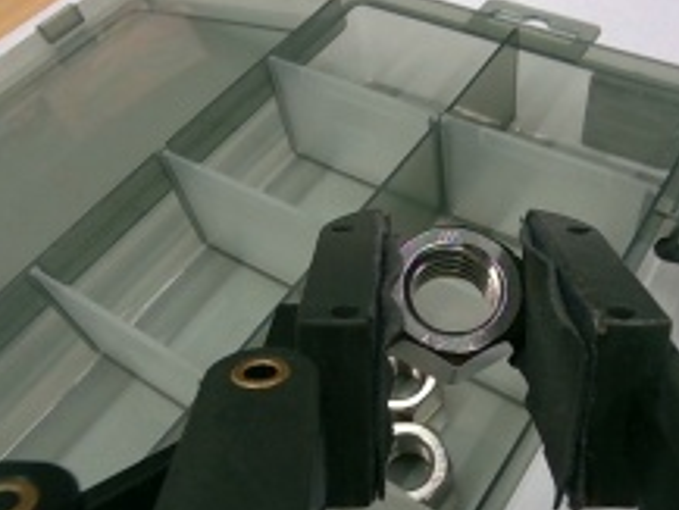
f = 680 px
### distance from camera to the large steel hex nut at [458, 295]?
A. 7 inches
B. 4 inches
B

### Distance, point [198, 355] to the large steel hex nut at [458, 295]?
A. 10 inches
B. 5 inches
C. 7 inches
B

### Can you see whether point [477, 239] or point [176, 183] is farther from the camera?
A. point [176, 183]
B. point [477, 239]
A

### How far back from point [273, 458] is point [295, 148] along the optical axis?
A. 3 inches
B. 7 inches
B

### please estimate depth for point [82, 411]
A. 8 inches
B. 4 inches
A

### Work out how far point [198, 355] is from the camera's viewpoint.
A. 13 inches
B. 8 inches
B

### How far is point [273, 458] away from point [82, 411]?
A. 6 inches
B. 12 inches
A

